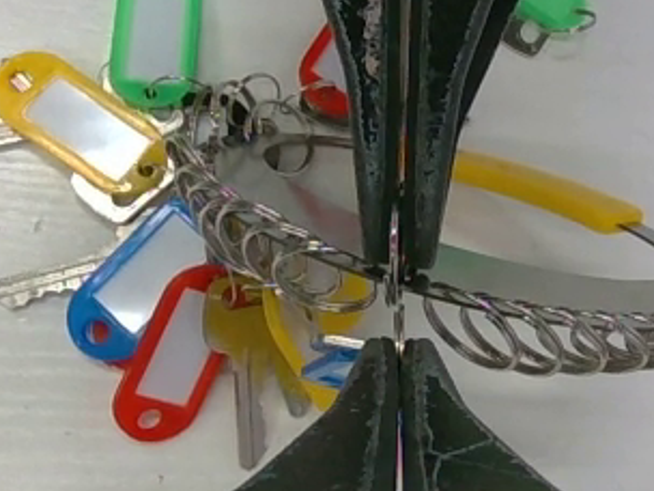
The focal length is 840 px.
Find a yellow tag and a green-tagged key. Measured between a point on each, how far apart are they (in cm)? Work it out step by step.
Yellow tag: pixel (48, 100), depth ≈ 21.9 cm
Green-tagged key: pixel (151, 67), depth ≈ 22.8 cm
Offset across the image ≈ 2.7 cm
Depth offset = 22.8 - 21.9 = 0.9 cm
Distance = √(offset across the image² + depth offset²) = √(2.7² + 0.9²) = 2.8 cm
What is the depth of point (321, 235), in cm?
18.2
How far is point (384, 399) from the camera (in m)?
0.110
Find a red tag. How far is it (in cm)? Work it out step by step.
Pixel: (171, 369)
Opposite edges: (143, 335), (217, 374)
Size in pixels = √((217 - 143)² + (374 - 335)²) = 84 px
True size ≈ 2.1 cm
Distance from the camera = focal length × true size / size in pixels = 840 × 2.1 / 84 = 21.0 cm
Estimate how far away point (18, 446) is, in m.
0.207
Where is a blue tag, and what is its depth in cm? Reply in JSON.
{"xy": [115, 304], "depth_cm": 21.2}
